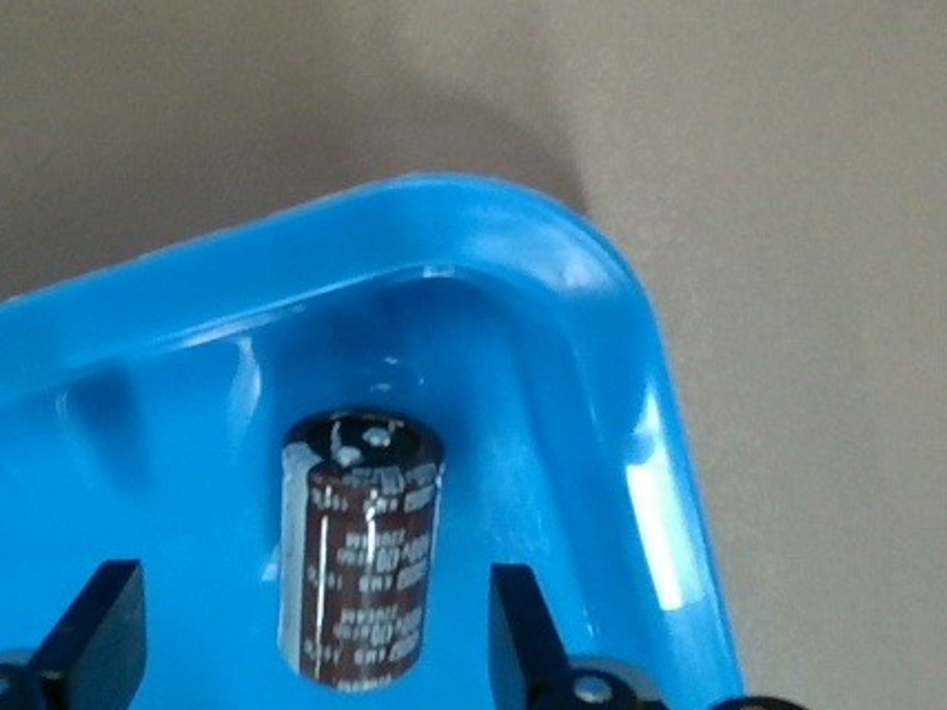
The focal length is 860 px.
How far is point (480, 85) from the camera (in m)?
0.153
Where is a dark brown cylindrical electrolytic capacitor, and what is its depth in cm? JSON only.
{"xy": [364, 546], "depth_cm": 15.2}
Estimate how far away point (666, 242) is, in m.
0.160
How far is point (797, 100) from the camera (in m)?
0.151
